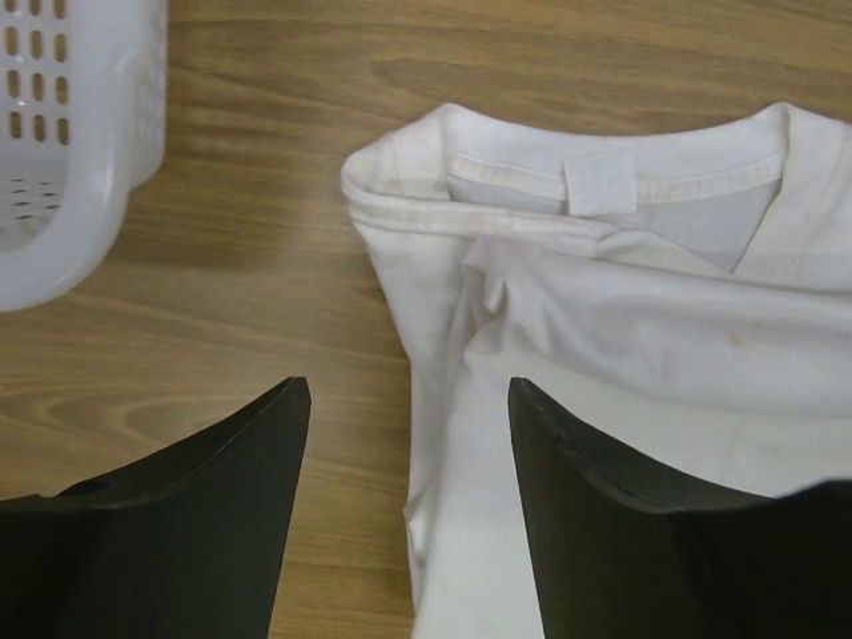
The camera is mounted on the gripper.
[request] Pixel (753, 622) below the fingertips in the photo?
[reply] Yep.
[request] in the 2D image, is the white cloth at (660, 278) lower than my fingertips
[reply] Nope.
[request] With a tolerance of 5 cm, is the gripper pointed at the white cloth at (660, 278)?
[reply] Nope.
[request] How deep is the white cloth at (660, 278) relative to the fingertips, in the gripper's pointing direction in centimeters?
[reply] 6.1 cm.
